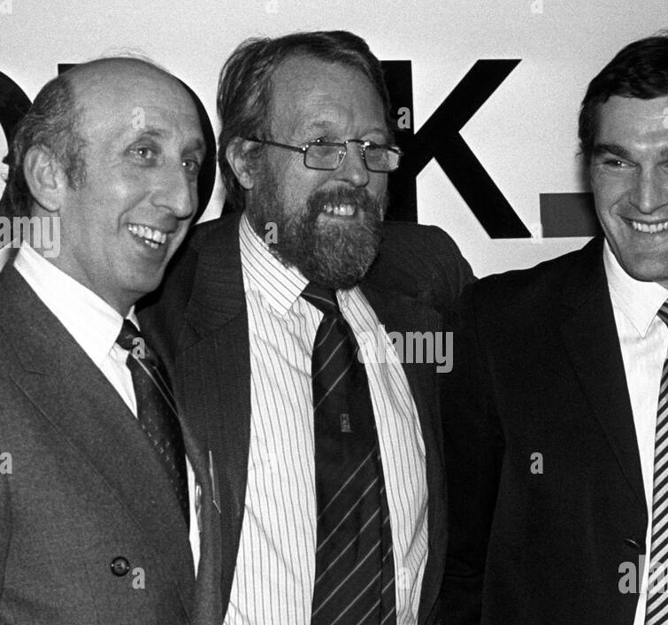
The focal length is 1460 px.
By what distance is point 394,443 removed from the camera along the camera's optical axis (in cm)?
302

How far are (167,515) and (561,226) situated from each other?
8.05 ft

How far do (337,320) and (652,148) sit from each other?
0.74 m

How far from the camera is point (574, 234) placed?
457cm

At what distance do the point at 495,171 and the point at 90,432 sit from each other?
8.10ft

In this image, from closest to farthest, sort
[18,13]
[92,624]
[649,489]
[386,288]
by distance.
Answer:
[92,624] → [649,489] → [386,288] → [18,13]

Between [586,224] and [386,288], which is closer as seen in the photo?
[386,288]

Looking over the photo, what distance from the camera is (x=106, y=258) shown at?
2550mm

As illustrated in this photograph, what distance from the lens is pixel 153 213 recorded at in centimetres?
258

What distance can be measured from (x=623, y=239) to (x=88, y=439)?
3.80ft

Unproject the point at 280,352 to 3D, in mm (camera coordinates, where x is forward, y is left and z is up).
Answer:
(3015, 111, -83)

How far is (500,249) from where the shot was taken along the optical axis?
4.56m

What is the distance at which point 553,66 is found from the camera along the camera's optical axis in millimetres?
4606

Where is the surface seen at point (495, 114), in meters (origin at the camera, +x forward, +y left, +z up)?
(4.60, -0.51, 0.62)

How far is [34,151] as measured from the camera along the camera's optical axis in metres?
2.61

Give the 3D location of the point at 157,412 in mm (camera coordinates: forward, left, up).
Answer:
(2530, 306, -173)

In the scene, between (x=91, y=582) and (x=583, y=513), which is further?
(x=583, y=513)

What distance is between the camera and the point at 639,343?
2.89 metres

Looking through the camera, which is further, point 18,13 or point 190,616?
point 18,13

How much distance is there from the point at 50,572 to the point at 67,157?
740mm

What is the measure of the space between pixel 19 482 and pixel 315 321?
96 centimetres

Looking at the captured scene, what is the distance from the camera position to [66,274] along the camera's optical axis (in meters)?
2.53

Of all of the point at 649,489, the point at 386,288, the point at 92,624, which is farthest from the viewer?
the point at 386,288
